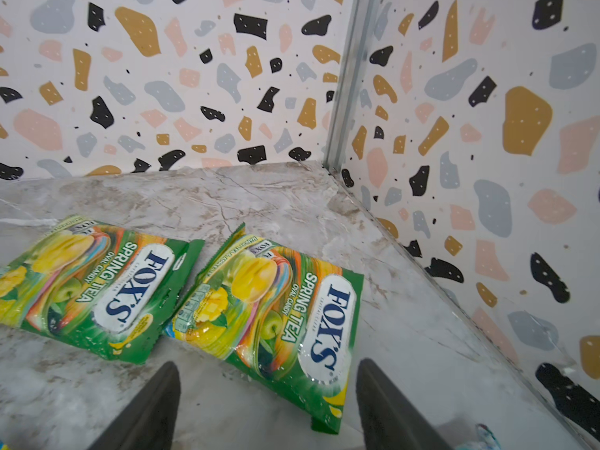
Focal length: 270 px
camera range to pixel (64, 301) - 189 mm
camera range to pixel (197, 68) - 395 mm
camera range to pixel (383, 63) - 431 mm
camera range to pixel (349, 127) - 521 mm
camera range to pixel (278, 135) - 508 mm
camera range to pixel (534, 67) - 273 mm
